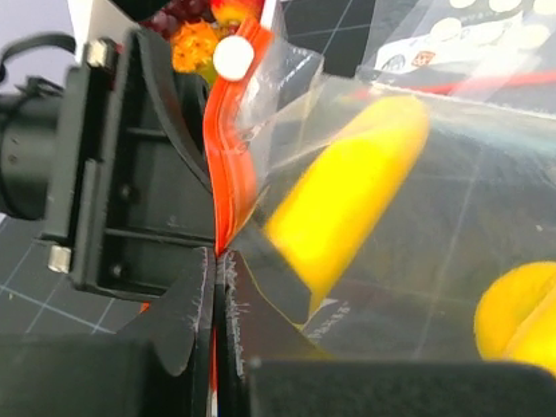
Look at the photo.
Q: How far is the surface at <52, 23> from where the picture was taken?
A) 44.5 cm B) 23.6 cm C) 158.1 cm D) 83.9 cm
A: D)
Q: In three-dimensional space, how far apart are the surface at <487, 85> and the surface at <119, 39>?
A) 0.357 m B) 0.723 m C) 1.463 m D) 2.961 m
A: A)
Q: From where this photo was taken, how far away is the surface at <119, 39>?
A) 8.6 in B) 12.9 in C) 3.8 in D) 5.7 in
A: A)
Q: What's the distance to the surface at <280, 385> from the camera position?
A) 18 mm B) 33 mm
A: B)
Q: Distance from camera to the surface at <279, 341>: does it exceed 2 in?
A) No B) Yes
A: B)
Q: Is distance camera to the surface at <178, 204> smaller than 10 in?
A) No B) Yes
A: B)
